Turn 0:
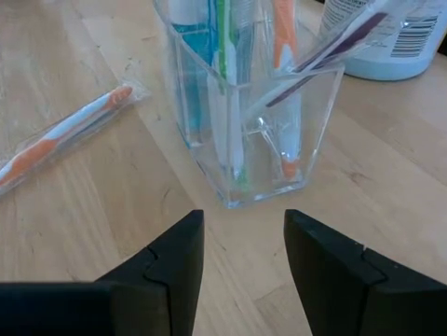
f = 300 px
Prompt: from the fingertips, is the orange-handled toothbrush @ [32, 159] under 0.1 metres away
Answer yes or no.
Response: no

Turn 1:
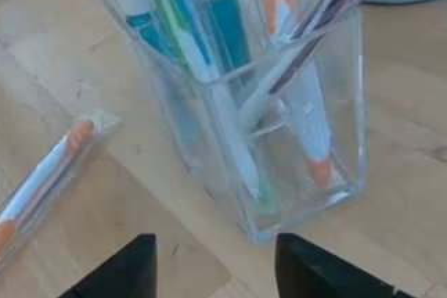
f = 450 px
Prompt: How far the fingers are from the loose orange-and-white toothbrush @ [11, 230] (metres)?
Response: 0.150

